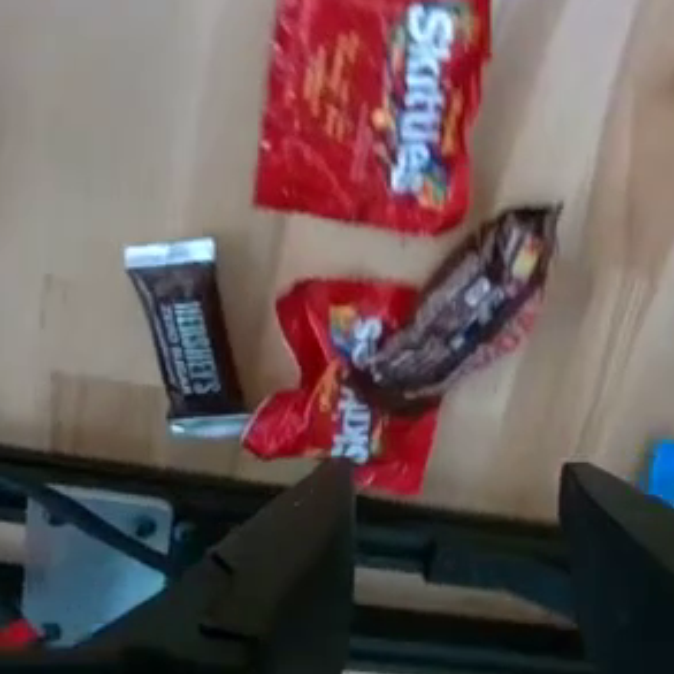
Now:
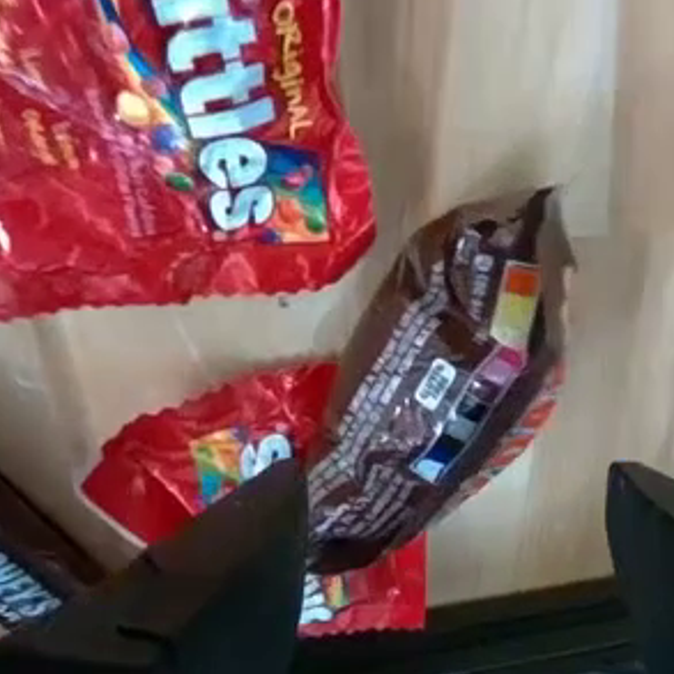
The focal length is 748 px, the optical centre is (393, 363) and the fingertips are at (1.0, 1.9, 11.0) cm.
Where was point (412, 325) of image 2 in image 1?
[471, 262]
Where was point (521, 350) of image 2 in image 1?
[524, 283]
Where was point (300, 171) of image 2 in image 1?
[439, 170]
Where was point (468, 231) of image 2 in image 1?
[511, 217]
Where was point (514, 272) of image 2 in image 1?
[529, 243]
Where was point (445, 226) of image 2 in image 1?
[496, 221]
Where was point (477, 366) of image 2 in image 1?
[502, 285]
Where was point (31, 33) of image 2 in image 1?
[352, 73]
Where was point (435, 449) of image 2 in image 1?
[466, 330]
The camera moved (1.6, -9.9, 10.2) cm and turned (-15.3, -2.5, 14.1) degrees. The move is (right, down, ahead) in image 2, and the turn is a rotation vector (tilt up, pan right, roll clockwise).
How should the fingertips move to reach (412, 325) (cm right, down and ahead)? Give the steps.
Same point in image 1: (471, 262)
Lens distortion: small
With the camera's turn undone = (471, 262) rotated by (15.3, 2.5, -14.1) degrees = (456, 24)
Parallax in y = 24 - 325 = -301 px
Pixels from centre = 24 - 363 = -339 px
Depth = (focal length · move down - pixels from centre · move ahead) / parallax = (748 · (-9.9) - (-339) · 10.2) / (-301) = (-7405.2 - (-3457.8)) / (-301) = -3947.4 / (-301) = 13.1 cm
Right of the camera = (x - centre x) · depth / focal length = (412 - 393) · 13.1 / 748 = 0.3 cm
Down from the camera = (y - centre y) · depth / focal length = (325 - 363) · 13.1 / 748 = -0.7 cm
Offset = (right, down, depth) - fingertips = (0.3, -0.7, 13.1) - (1.0, 1.9, 11.0) = (-0.7, -2.6, 2.1) cm
If I closed now, would that point be between the fingertips? no
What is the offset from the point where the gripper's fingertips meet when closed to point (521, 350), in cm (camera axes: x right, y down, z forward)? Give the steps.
Same point in image 1: (524, 283)
Lens distortion: small
With the camera's turn undone = (524, 283) rotated by (15.3, 2.5, -14.1) degrees = (517, 33)
Parallax in y = 33 - 350 = -317 px
Pixels from centre = 33 - 363 = -330 px
Depth = (focal length · move down - pixels from centre · move ahead) / parallax = (748 · (-9.9) - (-330) · 10.2) / (-317) = (-7405.2 - (-3366)) / (-317) = -4039.2 / (-317) = 12.7 cm
Right of the camera = (x - centre x) · depth / focal length = (521 - 393) · 12.7 / 748 = 2.2 cm
Down from the camera = (y - centre y) · depth / focal length = (350 - 363) · 12.7 / 748 = -0.2 cm
Offset = (right, down, depth) - fingertips = (2.2, -0.2, 12.7) - (1.0, 1.9, 11.0) = (1.2, -2.1, 1.7) cm
If I closed now, would that point be between the fingertips? no
